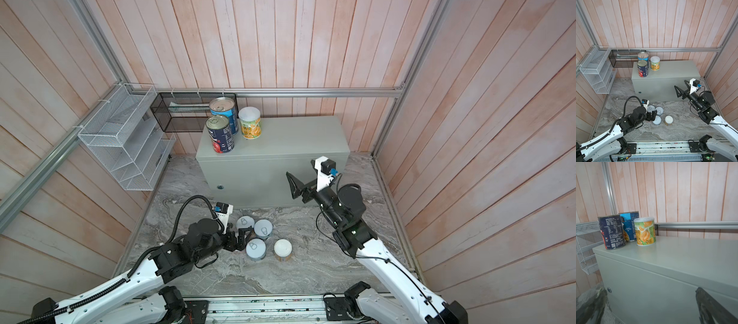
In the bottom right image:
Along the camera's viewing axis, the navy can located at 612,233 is 30.0 cm out.
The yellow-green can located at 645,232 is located 22.8 cm from the end effector's fingertips.
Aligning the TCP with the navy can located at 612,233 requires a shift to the left.
